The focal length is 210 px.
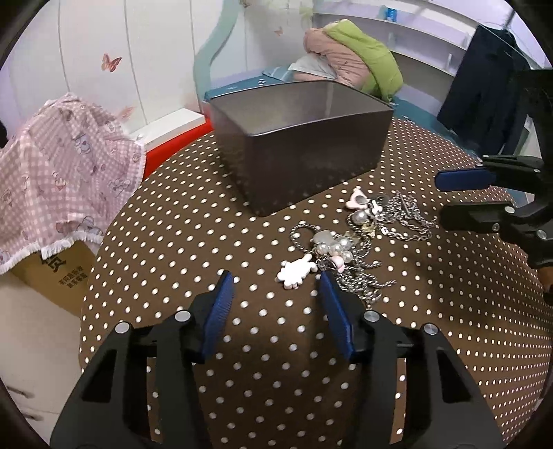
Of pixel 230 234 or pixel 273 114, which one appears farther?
pixel 273 114

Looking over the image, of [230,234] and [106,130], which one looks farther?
[106,130]

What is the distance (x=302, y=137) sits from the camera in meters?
0.12

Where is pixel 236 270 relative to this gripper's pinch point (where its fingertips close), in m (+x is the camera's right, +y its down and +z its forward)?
(-0.026, -0.003, 0.002)

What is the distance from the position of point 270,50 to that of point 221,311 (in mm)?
1787

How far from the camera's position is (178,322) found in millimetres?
68

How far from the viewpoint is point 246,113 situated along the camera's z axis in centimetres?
18.4

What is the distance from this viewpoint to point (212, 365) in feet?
0.31

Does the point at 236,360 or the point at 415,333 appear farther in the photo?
the point at 236,360

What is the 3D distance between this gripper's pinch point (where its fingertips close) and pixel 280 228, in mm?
39

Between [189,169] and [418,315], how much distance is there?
9.25 inches

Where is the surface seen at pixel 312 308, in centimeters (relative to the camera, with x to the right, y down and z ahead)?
(2.1, 5.1, 11.6)

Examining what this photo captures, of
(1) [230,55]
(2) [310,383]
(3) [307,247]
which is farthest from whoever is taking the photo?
(1) [230,55]

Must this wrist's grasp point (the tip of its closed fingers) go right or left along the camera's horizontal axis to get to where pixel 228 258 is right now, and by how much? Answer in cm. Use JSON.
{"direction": "left", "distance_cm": 3.2}

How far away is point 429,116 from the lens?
1.06 meters

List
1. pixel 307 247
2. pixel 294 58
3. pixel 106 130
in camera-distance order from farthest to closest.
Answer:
1. pixel 294 58
2. pixel 106 130
3. pixel 307 247

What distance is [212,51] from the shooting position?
984mm

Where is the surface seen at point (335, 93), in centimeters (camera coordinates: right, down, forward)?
(6.7, -14.7, 20.4)

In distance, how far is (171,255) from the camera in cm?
13.8

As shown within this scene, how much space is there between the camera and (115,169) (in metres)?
0.75

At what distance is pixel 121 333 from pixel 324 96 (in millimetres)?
269

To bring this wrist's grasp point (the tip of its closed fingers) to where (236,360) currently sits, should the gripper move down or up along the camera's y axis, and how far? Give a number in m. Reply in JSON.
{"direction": "down", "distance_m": 0.041}

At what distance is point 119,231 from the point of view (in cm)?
15.1

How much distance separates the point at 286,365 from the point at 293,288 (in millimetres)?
47

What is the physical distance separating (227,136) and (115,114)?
4.163 feet

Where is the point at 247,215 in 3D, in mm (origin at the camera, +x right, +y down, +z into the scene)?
(-22, -5, 161)

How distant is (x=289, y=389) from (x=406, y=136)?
33.4 centimetres
